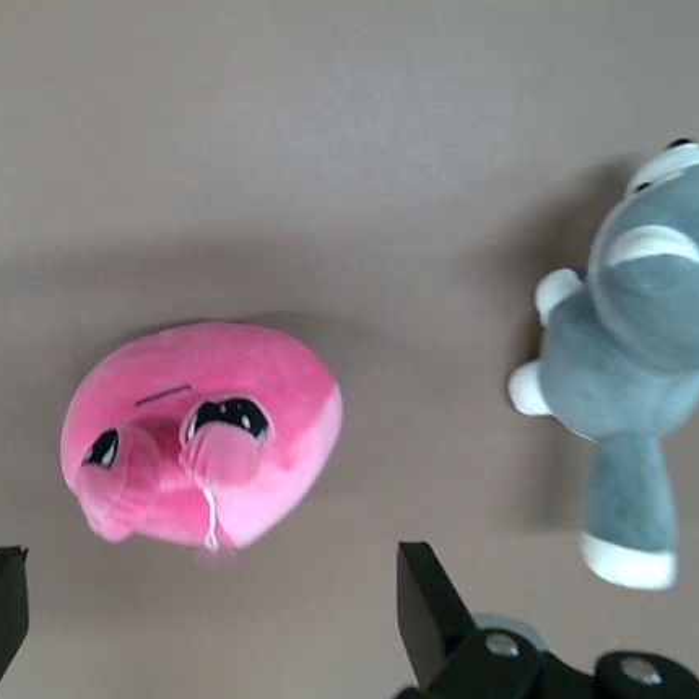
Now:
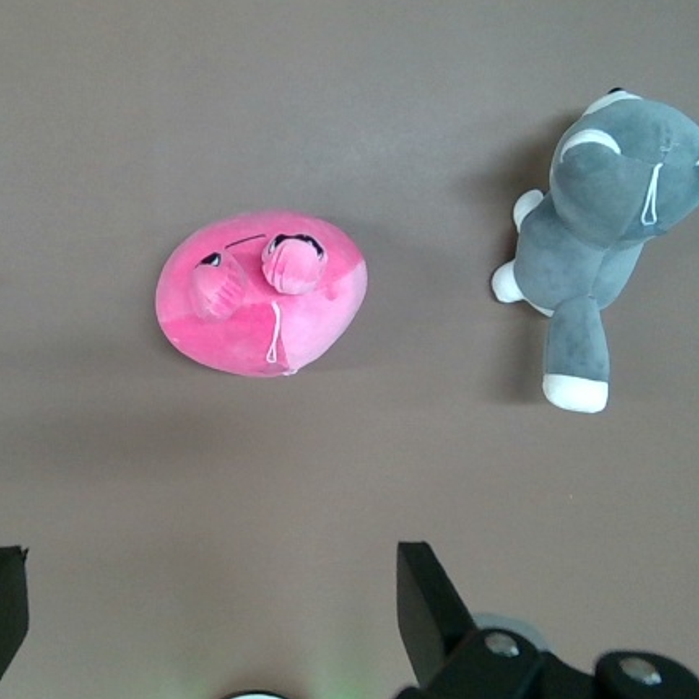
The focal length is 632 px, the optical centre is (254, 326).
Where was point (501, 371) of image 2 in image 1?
[523, 494]
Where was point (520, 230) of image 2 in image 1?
[547, 324]
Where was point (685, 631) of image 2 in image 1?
out of view
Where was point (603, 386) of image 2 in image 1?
[667, 558]
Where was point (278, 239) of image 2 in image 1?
[201, 416]
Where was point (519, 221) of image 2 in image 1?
[544, 311]
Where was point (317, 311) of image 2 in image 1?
[269, 487]
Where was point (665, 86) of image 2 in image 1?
out of view
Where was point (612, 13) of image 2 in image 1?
[670, 20]
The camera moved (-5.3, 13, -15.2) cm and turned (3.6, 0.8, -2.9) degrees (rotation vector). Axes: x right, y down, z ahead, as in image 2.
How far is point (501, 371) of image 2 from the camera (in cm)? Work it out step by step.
In image 1: (523, 494)
Lens distortion: small
Corrected for the turn = (523, 494) rotated by (-3.6, -0.8, 2.9) degrees = (508, 550)
Disparity in y = 550 - 371 = 179 px
Pixels from centre = 550 - 326 = 224 px
Depth = (focal length × move down - pixels from centre × move ahead) / disparity = (632 × 13 - 224 × (-15.2)) / 179 = (8216 - (-3404.8)) / 179 = 11620.8 / 179 = 64.9 cm
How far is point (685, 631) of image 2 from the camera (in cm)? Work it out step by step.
In image 1: out of view, so can't triangulate
Depth ≈ 68.3 cm
